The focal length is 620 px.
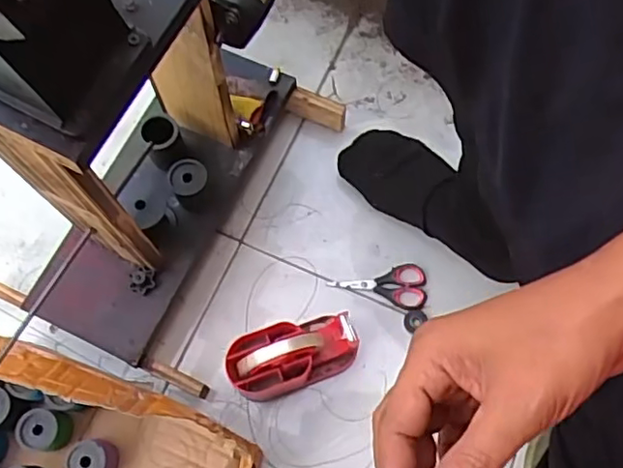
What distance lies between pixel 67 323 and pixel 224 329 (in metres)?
0.18

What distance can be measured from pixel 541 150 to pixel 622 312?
16.8cm

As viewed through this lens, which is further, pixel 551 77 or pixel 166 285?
pixel 166 285

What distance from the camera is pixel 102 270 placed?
2.303 feet

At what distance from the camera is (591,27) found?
372 mm

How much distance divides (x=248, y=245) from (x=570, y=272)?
52.8cm

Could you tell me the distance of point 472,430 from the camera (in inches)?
11.13

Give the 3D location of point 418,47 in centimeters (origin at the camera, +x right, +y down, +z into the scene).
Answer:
(9.3, -16.3, 54.2)

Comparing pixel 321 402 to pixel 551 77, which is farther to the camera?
pixel 321 402

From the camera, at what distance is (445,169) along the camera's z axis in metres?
0.77

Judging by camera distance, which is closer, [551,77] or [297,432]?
[551,77]

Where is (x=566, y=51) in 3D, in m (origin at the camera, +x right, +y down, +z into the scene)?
(0.156, -0.112, 0.380)

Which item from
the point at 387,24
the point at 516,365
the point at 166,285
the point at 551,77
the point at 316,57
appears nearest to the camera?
the point at 516,365

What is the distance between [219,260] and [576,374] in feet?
1.82

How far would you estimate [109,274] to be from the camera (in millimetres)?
703

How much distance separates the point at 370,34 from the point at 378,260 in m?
0.35

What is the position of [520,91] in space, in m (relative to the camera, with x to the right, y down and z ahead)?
(0.137, -0.094, 0.407)

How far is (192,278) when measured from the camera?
77.8 cm

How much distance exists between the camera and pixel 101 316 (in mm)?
687

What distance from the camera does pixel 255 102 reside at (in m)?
0.75

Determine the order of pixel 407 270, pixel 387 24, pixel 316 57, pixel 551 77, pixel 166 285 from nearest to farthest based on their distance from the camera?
pixel 551 77 < pixel 387 24 < pixel 166 285 < pixel 407 270 < pixel 316 57

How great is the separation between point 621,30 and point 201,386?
0.54 meters

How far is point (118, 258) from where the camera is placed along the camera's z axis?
0.71 metres
